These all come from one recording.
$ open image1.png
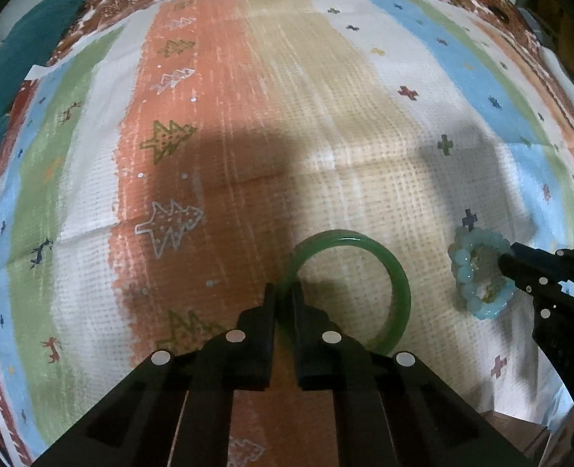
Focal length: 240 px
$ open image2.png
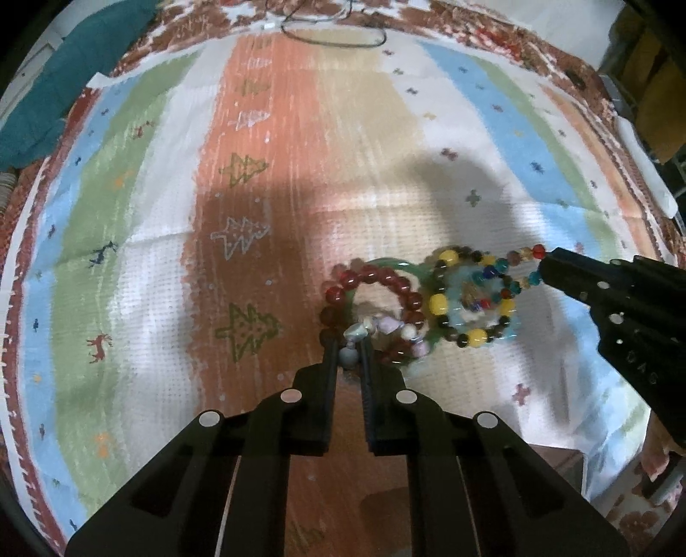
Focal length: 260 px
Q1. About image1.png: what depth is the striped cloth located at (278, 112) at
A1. Roughly 5.7 inches

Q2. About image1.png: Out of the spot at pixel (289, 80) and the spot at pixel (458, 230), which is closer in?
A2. The spot at pixel (458, 230)

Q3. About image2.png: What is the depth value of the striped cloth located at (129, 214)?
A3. Roughly 6.5 inches

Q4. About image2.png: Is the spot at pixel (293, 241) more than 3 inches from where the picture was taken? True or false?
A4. True

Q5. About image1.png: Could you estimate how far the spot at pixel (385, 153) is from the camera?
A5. Roughly 5.4 inches

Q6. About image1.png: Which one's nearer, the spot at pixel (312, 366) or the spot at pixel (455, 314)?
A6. The spot at pixel (312, 366)

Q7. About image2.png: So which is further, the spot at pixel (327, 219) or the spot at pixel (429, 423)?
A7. The spot at pixel (327, 219)

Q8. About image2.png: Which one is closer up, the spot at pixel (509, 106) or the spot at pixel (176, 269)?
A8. The spot at pixel (176, 269)

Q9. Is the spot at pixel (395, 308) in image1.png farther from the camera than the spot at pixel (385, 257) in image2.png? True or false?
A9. False

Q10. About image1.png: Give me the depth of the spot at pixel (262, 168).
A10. Roughly 5.2 inches

